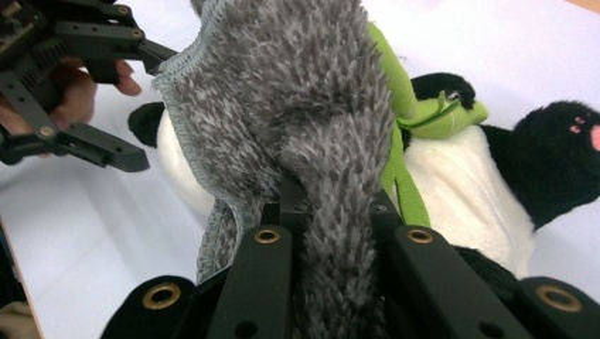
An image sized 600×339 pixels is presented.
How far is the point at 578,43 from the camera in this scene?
9.34 inches

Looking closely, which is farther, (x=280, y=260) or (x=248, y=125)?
(x=248, y=125)

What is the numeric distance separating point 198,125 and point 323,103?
59 millimetres

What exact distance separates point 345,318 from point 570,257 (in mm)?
195

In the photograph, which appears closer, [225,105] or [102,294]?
[225,105]

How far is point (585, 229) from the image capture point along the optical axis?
0.193 meters

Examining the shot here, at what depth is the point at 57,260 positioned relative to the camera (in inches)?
10.74

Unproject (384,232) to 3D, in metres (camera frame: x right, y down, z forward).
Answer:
(0.022, 0.016, 0.080)

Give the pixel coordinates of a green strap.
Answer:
[396,106]

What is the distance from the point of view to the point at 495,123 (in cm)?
22.9

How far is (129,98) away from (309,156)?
0.312 m

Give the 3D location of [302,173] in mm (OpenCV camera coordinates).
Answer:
(1, 1, 89)

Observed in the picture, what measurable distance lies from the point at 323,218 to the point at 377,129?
0.028 meters

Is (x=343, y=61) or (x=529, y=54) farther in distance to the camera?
(x=529, y=54)

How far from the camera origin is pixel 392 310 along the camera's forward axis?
0.070 meters

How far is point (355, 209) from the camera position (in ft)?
0.257

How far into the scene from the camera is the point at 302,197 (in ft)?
0.288

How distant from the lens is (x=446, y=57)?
25.8 cm
